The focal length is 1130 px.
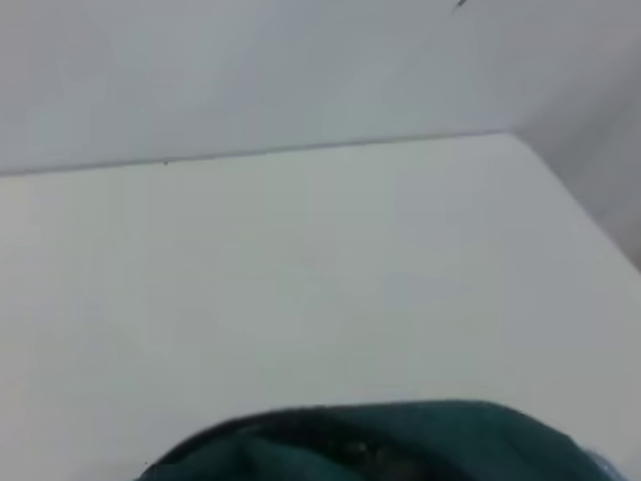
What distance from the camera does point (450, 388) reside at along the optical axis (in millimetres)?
591

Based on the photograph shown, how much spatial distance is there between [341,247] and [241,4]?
168 mm

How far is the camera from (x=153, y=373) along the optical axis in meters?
0.462

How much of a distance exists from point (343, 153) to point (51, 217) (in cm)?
24.5

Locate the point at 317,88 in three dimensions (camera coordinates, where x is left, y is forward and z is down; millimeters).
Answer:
(2, 611, -80)

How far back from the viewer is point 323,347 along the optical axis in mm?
548

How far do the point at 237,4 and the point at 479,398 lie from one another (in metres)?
0.245

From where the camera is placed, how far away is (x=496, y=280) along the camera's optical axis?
70.2cm

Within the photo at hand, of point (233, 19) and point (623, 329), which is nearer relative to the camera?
point (233, 19)

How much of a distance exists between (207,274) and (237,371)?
0.056 meters

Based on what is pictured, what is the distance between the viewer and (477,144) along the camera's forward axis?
825 mm

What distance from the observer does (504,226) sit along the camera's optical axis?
76.0cm

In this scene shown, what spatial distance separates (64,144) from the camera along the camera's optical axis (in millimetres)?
498

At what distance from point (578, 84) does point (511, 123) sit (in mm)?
62

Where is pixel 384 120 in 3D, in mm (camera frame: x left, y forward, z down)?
(-39, 706, -73)

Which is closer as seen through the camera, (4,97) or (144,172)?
(4,97)

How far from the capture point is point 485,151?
0.824 meters

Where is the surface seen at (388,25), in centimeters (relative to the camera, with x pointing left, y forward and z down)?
(-3.5, 60.3, -11.1)

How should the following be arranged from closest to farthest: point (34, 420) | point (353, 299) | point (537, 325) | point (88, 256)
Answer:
point (34, 420), point (88, 256), point (353, 299), point (537, 325)

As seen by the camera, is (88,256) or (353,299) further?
(353,299)

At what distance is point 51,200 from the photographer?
1.626 ft

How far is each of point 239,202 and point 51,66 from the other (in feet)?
0.528

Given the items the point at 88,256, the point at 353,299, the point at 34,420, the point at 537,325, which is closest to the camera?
the point at 34,420
